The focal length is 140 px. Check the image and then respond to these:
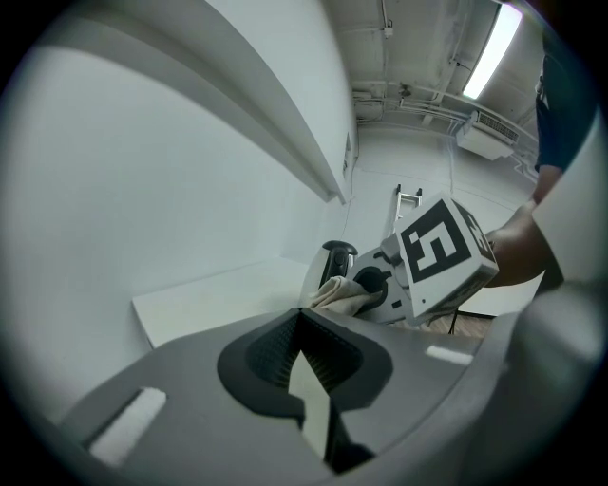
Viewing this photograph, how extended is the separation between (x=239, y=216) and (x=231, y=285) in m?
0.26

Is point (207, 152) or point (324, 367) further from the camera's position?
point (207, 152)

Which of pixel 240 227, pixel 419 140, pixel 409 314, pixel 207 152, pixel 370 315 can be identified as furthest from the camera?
pixel 419 140

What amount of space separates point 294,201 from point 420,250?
2.874 ft

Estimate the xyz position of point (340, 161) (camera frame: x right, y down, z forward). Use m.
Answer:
(0.363, -0.757, 1.216)

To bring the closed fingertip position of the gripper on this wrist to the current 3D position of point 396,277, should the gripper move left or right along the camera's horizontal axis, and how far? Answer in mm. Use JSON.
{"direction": "right", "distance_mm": 91}

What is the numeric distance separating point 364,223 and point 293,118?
5.992ft

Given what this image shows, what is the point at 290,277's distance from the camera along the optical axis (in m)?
0.62

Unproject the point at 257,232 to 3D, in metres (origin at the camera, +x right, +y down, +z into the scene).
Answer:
(-0.208, -0.049, 0.665)

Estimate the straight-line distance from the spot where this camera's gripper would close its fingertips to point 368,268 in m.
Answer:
0.11

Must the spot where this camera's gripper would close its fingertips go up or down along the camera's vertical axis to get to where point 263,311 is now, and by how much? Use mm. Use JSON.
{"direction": "down", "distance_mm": 133}

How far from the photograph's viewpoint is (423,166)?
64.71 inches

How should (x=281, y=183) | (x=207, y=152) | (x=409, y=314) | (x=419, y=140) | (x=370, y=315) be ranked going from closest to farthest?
(x=409, y=314) < (x=370, y=315) < (x=207, y=152) < (x=281, y=183) < (x=419, y=140)

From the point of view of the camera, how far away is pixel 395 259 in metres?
0.13

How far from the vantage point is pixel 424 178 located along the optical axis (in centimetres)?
165.9

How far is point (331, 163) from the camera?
937mm

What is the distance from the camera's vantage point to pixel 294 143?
27.12 inches

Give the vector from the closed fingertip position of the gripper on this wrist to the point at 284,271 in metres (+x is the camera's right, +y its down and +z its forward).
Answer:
(-0.091, 0.089, 0.565)

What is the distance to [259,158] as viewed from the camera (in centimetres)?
53.8

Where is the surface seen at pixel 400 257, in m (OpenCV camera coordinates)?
(0.100, 0.016, 0.129)

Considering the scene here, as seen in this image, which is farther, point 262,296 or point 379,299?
point 262,296

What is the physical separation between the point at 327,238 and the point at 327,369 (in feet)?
5.98

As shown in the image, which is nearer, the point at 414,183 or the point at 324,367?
the point at 324,367

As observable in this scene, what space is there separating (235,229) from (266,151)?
36.5cm

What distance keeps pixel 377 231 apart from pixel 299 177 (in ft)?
5.15

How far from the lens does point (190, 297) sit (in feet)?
1.06

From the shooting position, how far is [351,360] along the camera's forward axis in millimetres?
57
